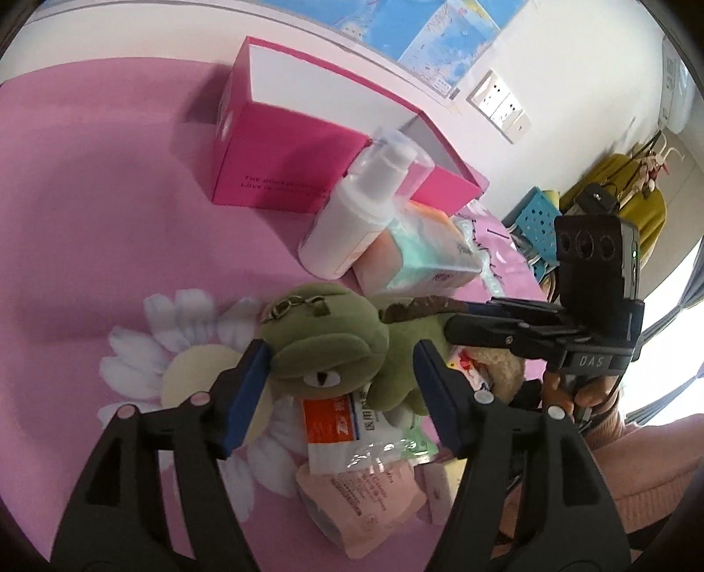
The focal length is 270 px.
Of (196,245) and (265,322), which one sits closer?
(265,322)

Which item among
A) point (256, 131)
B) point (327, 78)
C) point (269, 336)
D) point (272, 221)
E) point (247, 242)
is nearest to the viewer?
point (269, 336)

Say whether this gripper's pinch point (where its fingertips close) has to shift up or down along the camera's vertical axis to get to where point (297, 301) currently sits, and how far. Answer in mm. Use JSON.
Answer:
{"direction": "up", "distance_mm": 25}

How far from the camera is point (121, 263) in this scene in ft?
0.41

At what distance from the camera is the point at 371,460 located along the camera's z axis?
0.12 metres

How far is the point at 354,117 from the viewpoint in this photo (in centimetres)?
33.6

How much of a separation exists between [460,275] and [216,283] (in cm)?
20.3

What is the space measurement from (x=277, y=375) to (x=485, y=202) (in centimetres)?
84.8

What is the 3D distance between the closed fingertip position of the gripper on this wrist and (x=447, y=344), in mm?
64

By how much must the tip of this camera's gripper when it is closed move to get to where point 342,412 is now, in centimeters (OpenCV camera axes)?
(0.0, 4.0, 0.7)

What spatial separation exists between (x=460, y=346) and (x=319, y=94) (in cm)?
32.6

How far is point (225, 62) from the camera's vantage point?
0.774 feet

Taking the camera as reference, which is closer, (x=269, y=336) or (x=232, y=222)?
(x=269, y=336)

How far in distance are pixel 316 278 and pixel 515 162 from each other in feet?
2.40

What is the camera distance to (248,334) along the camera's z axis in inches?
5.87

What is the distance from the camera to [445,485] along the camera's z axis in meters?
0.13

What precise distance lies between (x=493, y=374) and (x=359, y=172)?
0.19m

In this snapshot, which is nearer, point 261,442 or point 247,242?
point 261,442

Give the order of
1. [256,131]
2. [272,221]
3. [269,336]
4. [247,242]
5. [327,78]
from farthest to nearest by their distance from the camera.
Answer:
[327,78] → [272,221] → [247,242] → [256,131] → [269,336]

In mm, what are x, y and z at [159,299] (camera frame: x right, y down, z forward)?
(-97, 12, 119)

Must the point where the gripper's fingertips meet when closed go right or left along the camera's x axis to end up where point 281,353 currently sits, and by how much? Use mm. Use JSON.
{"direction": "left", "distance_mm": 23}

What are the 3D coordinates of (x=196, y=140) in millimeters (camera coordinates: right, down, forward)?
(-148, -140, 223)

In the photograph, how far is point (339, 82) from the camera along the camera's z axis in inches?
11.01

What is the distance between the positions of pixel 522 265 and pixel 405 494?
0.56 m

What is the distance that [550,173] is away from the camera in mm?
711

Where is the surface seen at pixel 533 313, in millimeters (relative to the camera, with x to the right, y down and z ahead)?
(148, 28, 170)

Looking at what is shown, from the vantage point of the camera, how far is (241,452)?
110 mm
